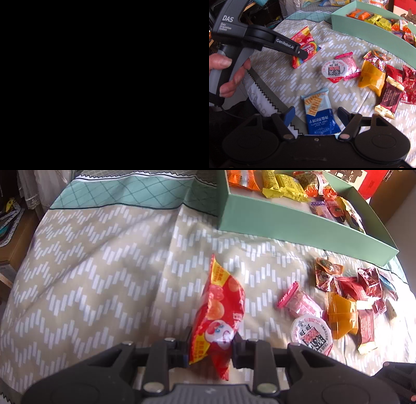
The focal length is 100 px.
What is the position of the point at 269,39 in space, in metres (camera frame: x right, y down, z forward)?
(-0.054, -0.054, 0.093)

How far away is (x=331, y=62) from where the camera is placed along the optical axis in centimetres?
18.4

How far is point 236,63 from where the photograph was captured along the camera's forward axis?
9.9 cm

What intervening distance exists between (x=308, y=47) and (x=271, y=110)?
157mm

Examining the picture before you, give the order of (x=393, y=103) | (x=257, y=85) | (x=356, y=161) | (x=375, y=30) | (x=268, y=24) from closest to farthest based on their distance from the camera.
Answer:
(x=356, y=161)
(x=393, y=103)
(x=375, y=30)
(x=257, y=85)
(x=268, y=24)

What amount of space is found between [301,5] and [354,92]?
0.649m

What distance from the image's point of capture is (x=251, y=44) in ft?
0.330

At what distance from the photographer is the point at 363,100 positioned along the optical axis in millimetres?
164

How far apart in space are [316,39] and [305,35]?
0.266 feet

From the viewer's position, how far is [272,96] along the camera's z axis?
20.0 cm

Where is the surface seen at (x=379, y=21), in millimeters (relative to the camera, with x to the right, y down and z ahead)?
(230, -232, 232)

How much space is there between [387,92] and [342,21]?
8.33 inches

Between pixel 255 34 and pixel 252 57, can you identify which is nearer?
pixel 255 34

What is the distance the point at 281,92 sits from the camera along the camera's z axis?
0.201m

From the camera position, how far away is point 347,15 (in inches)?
11.09

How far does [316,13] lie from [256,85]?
1.205 feet

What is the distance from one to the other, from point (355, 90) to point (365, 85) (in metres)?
0.023

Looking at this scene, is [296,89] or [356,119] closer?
[356,119]

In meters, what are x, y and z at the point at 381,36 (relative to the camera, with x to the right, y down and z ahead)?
(0.164, -0.123, 0.178)

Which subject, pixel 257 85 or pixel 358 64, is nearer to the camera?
pixel 358 64

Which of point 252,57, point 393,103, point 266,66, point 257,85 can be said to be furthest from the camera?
point 252,57

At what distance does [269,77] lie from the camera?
0.227 metres

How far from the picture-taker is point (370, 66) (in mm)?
164
